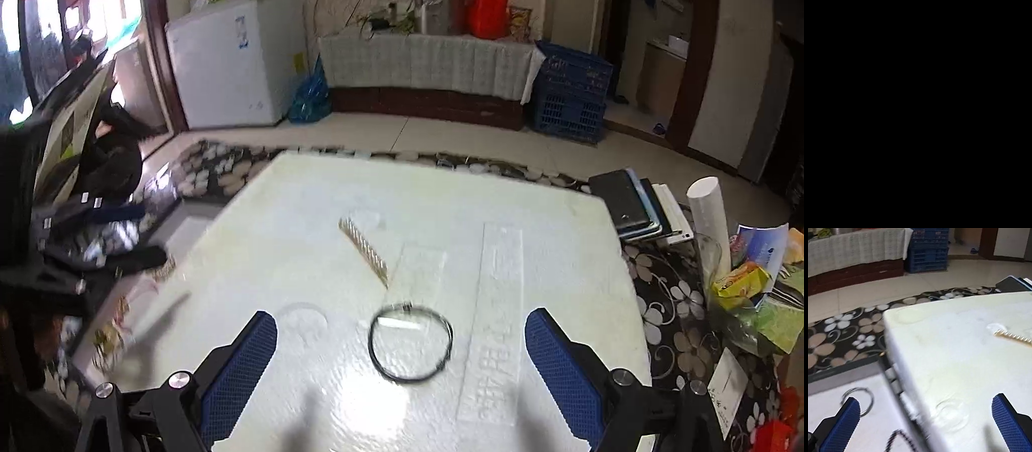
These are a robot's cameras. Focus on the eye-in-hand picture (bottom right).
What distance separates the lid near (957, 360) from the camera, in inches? Approx. 7 inches
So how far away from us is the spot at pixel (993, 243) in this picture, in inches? Approx. 90 inches
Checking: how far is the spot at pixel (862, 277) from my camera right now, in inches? Approx. 61 inches
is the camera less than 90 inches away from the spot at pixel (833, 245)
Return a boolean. True
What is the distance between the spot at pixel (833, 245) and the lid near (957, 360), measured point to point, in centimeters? Approx. 151 centimeters
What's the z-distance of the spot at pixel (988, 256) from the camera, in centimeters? Approx. 248 centimeters
